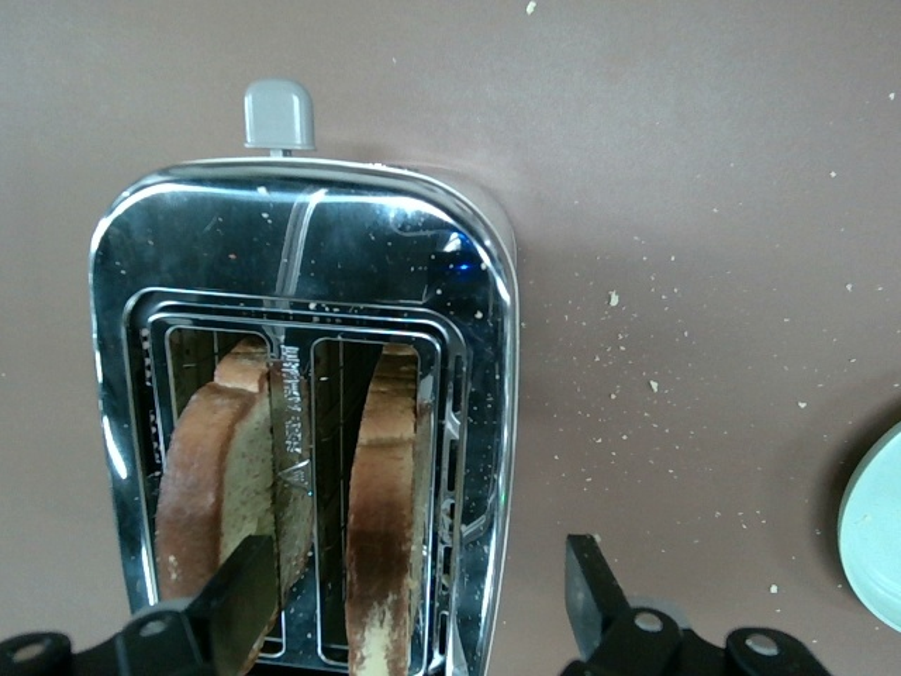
1. State the lateral offset of the bread slice at (386, 520) with respect to the gripper tips. Use millimetres.
9 millimetres to the left
2. Left of the end effector or right of it, where's the toaster?
Left
3. Checking: how far is the bread slice at (386, 520) from my camera right now? Use millimetres.
154 millimetres
4. On the wrist camera, does the arm need to shift up or down to be pointed dead at the toaster?
Up
5. What is the remaining forward travel for the fingers to reach the toaster? Use millimetres.
15 millimetres
